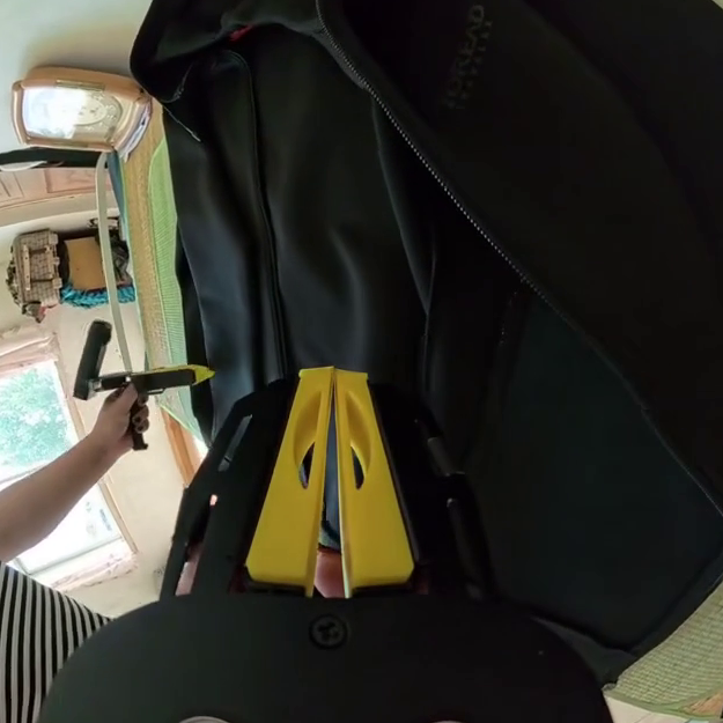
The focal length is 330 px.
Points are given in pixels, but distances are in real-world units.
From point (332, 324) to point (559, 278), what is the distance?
0.194 meters

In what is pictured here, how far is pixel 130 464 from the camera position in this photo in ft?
8.818

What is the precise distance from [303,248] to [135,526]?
4067 mm

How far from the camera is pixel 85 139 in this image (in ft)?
1.794

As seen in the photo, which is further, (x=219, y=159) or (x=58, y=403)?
(x=58, y=403)

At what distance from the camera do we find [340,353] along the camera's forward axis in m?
0.271

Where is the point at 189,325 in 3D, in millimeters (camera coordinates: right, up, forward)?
(-278, 61, 479)

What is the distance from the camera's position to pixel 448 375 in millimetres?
188

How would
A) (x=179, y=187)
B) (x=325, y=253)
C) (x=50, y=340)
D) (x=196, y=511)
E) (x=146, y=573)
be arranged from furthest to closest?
(x=146, y=573)
(x=50, y=340)
(x=179, y=187)
(x=325, y=253)
(x=196, y=511)

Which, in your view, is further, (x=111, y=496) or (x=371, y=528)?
(x=111, y=496)

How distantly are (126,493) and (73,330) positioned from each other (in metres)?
1.804

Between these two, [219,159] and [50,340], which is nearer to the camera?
[219,159]

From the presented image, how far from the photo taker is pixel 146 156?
55.0 cm

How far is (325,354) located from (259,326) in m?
0.110

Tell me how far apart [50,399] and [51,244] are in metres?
1.617

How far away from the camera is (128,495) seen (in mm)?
2717

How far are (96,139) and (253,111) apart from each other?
2.485 feet

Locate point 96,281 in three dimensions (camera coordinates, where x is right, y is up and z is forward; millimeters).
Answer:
(-1764, 573, 1702)

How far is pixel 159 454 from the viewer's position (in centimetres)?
288.7

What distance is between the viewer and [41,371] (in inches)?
77.87

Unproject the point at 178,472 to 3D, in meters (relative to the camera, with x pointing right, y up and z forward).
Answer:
(-1.989, -1.203, 3.061)

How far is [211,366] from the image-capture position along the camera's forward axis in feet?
1.529

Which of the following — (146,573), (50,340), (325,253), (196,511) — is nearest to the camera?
(196,511)
